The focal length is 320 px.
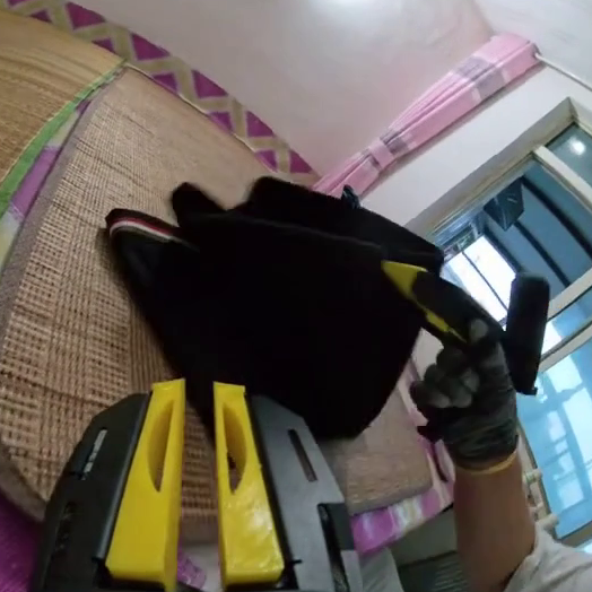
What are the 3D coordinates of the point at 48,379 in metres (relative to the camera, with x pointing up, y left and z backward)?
(-0.046, 0.158, -0.156)

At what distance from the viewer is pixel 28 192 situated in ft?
0.829

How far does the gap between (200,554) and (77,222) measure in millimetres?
335

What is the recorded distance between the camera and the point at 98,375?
19.2 centimetres

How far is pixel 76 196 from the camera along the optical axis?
0.304 m

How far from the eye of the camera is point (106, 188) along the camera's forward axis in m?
0.367

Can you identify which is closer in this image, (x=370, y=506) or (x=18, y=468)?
(x=18, y=468)

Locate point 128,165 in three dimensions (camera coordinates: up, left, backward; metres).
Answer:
(0.230, 0.255, -0.462)

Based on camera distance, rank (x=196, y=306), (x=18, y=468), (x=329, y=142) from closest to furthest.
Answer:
1. (x=18, y=468)
2. (x=196, y=306)
3. (x=329, y=142)

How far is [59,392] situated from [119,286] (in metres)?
0.135

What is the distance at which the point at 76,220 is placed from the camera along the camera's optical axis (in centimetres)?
27.9

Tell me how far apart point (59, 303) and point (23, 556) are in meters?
0.186

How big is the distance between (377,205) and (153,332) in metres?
1.938

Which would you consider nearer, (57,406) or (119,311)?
(57,406)

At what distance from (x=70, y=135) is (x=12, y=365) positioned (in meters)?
0.420

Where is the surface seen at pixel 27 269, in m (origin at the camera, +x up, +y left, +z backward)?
(0.035, 0.207, -0.194)

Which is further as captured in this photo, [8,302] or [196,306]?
[196,306]

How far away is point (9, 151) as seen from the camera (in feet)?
0.806

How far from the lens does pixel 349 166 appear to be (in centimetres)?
201.2

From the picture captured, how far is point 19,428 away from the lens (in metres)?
0.120

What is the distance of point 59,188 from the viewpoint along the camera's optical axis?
28.9cm

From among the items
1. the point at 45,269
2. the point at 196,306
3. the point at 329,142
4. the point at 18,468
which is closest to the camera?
the point at 18,468

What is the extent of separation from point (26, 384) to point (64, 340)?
0.164 ft
